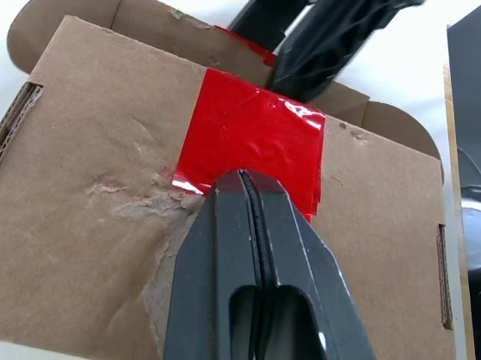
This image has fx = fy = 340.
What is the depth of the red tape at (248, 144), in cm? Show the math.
Actual size ≈ 4.8 cm
Edges: (189, 126), (320, 166)
Size in the image = √((320 − 189)² + (166 − 126)²) = 137 px
Depth = focal length × actual size ÷ size in the image = 340 × 4.8 ÷ 137 = 11.9 cm
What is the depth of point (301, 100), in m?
0.14
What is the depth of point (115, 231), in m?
0.10
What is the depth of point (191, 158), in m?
0.11
